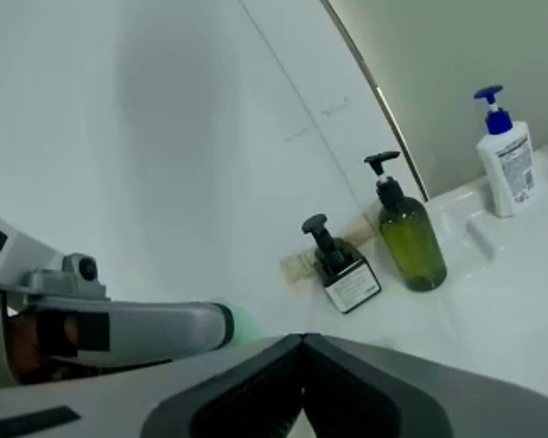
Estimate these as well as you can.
Compute the depth of the spot at <134, 147> in camera coordinates.
456 millimetres.
Please determine whether the spot at <162, 27> is closer to the camera than the spot at <117, 155>.
Yes.
What distance separates the spot at <407, 292> from the camera?
298 millimetres.
Who's farther from the camera here, the spot at <380, 64> or the spot at <181, 312>?
The spot at <380, 64>.
From the camera, how far is the spot at <348, 101>?
326 millimetres.
